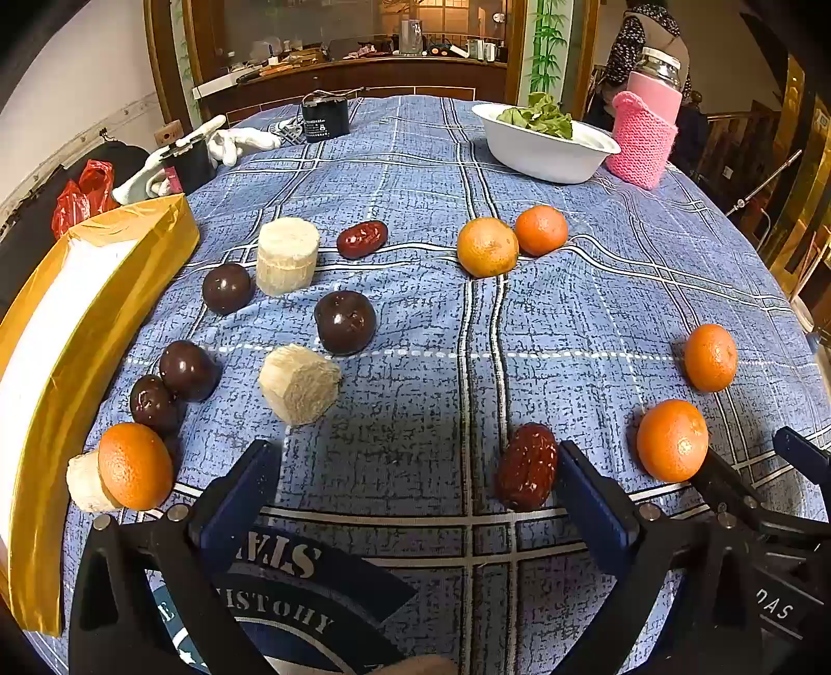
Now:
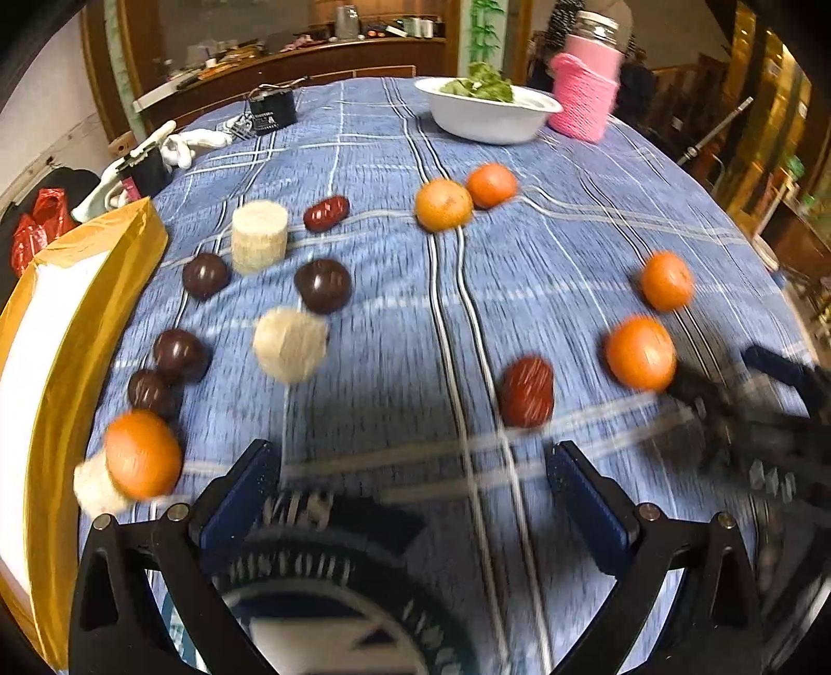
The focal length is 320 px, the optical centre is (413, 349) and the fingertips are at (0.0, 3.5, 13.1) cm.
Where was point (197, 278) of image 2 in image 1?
[218, 289]
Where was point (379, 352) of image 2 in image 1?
[394, 405]
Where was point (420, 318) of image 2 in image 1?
[444, 372]
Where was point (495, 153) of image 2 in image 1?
[548, 192]
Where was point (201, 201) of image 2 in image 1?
[239, 204]
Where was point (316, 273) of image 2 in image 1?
[338, 309]
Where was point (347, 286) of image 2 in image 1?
[371, 326]
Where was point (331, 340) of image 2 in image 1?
[344, 384]
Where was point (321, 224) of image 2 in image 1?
[355, 250]
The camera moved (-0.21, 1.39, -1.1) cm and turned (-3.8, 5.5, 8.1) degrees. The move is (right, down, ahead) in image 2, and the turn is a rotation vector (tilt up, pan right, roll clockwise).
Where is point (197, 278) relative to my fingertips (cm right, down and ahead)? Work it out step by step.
In image 1: (218, 289)
Lens distortion: too large to triangulate
Estimated depth ≈ 13.9 cm
Right of the camera ≈ -11.5 cm
Down from the camera ≈ -3.8 cm
Offset = (right, down, depth) − fingertips = (-11.5, -3.8, 13.9) − (0.0, 3.5, 13.1) = (-11.5, -7.3, 0.8) cm
Between the fingers? no
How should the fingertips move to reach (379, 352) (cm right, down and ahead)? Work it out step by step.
In image 1: (394, 405)
Lens distortion: small
With the camera's turn undone = (394, 405) rotated by (3.8, -5.5, -8.1) degrees = (370, 388)
Disparity in y = 388 − 352 = 36 px
Pixels from centre = 388 − 349 = 39 px
Depth = (focal length × move down − pixels from centre × move ahead) ÷ disparity = (320 × 1.39 − 39 × (-1.1)) ÷ 36 = (444.8 − (-42.9)) ÷ 36 = 487.7 ÷ 36 = 13.5 cm
Right of the camera = (x − centre x) × depth ÷ focal length = (379 − 413) × 13.5 ÷ 320 = -1.4 cm
Down from the camera = (y − centre y) × depth ÷ focal length = (352 − 349) × 13.5 ÷ 320 = 0.1 cm
Offset = (right, down, depth) − fingertips = (-1.4, 0.1, 13.5) − (0.0, 3.5, 13.1) = (-1.4, -3.4, 0.4) cm
Between the fingers? no
